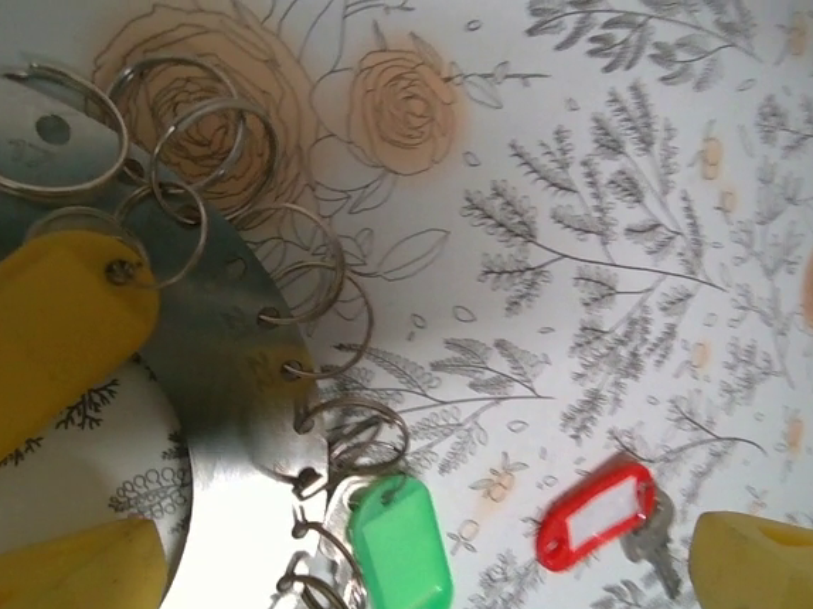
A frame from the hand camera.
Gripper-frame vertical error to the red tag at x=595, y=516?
The up/down move of the end effector in its own frame that lines it up with the red tag at x=595, y=516 is 5.4 cm down.
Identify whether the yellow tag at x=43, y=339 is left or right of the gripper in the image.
Should be left.
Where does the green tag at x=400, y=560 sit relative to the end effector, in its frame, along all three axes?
0.6 cm to the left, 3.2 cm down and 2.5 cm forward, gripper frame.
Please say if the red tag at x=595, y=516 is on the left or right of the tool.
right
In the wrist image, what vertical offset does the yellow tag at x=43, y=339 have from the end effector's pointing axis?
Should be 3.6 cm up.
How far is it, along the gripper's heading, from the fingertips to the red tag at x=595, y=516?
6.2 cm in the pointing direction.
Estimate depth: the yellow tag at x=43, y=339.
Depth: 8.2 cm.
